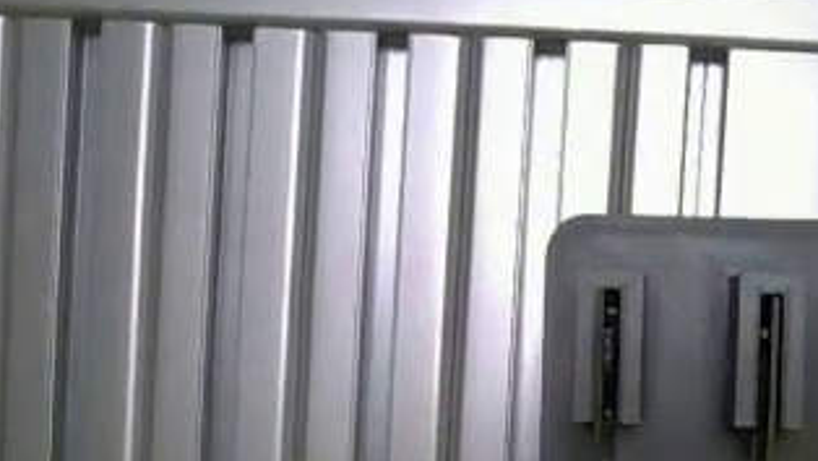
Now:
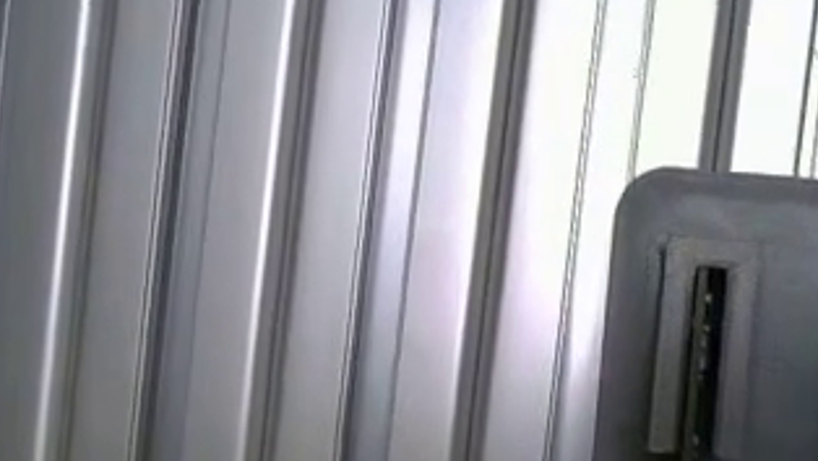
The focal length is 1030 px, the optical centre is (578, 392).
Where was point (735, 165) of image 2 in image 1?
[634, 208]
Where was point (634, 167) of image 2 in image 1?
[560, 215]
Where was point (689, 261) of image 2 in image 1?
[592, 286]
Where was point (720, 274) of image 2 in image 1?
[615, 293]
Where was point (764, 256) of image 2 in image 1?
[654, 276]
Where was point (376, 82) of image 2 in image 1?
[364, 163]
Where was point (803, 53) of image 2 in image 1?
[680, 122]
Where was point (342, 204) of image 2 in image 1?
[344, 256]
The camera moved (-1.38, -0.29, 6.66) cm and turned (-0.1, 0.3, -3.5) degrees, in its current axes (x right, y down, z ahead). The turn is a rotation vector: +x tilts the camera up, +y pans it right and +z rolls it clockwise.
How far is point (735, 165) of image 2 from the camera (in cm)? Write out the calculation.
Match in image 1: (634, 208)
Lens distortion: small
With the camera's turn undone = (634, 208) rotated by (0.1, -0.3, 3.5) degrees = (640, 210)
Disparity in x = 640 - 735 = -95 px
Pixels from centre = 640 - 578 = 62 px
Depth = (focal length * move right - pixels from centre * move ahead) / disparity = (1030 * (-1.38) - 62 * 6.66) / (-95) = (-1421.4 - 412.92) / (-95) = -1834.32 / (-95) = 19.3 cm
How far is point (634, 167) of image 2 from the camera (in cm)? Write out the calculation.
Match in image 1: (560, 215)
Lens distortion: small
With the camera's turn undone = (560, 215) rotated by (0.1, -0.3, 3.5) degrees = (566, 212)
Disparity in x = 566 - 634 = -68 px
Pixels from centre = 566 - 578 = -12 px
Depth = (focal length * move right - pixels from centre * move ahead) / disparity = (1030 * (-1.38) - (-12) * 6.66) / (-68) = (-1421.4 - (-79.92)) / (-68) = -1341.48 / (-68) = 19.7 cm
